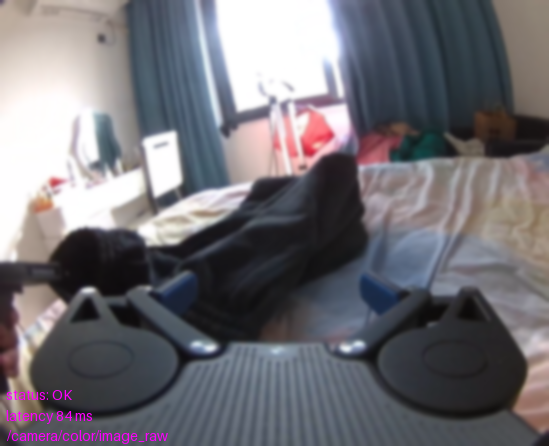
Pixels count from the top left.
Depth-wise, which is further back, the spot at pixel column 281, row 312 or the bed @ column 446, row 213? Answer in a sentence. As for the spot at pixel column 281, row 312 and the bed @ column 446, row 213, the farther away is the bed @ column 446, row 213.
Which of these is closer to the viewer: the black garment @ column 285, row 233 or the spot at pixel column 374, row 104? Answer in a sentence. When the black garment @ column 285, row 233 and the spot at pixel column 374, row 104 are compared by distance to the camera, the closer is the black garment @ column 285, row 233.
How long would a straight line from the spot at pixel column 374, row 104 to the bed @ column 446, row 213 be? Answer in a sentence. From the spot at pixel column 374, row 104 to the bed @ column 446, row 213 it is 4.1 feet.
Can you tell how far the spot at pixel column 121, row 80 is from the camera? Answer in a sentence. Seen from the camera, the spot at pixel column 121, row 80 lies at a depth of 5.4 feet.
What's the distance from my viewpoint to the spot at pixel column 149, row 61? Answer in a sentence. The range from the camera to the spot at pixel column 149, row 61 is 5.6 feet.
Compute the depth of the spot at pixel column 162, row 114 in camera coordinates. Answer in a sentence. In this image, the depth of the spot at pixel column 162, row 114 is roughly 6.1 feet.
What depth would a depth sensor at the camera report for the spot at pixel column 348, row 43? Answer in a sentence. Measured from the camera, the spot at pixel column 348, row 43 is 4.2 feet away.
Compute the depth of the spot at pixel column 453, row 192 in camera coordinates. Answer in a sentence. The camera is separated from the spot at pixel column 453, row 192 by 1.6 feet.
